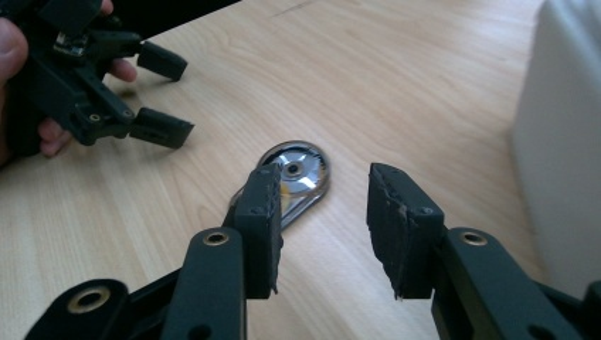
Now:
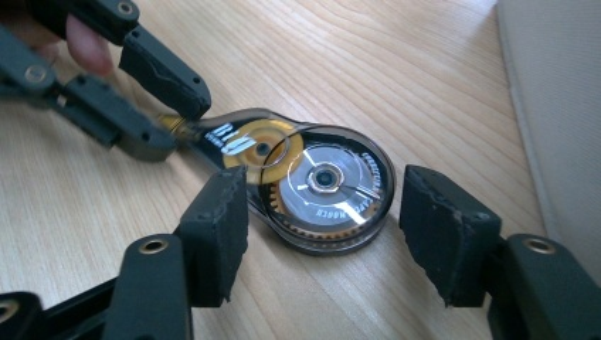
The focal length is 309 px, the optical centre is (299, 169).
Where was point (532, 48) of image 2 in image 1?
[549, 209]
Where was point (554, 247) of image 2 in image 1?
on the gripper
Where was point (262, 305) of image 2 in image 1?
out of view
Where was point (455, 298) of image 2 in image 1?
on the gripper
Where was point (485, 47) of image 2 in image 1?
[506, 187]
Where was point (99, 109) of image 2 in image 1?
moved
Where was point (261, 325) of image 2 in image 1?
out of view
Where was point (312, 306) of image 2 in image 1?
out of view
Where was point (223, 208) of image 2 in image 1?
on the gripper
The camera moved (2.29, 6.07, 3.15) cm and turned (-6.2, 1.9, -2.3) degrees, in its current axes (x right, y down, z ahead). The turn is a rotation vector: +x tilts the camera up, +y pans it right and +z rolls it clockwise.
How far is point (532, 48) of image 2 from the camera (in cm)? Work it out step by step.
In image 1: (549, 209)
Lens distortion: small
With the camera's turn undone = (549, 209) rotated by (6.2, -1.9, 2.3) degrees = (529, 184)
Disparity in y = 184 - 48 = 136 px
Pixels from centre = 184 - 169 = 15 px
Depth = (focal length × move down - pixels from centre × move ahead) / disparity = (309 × 6.07 - 15 × 3.15) / 136 = (1875.63 - 47.25) / 136 = 1828.38 / 136 = 13.4 cm
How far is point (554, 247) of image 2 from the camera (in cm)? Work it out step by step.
In image 1: it moves with the camera, so can't triangulate
Estimated depth ≈ 6.1 cm
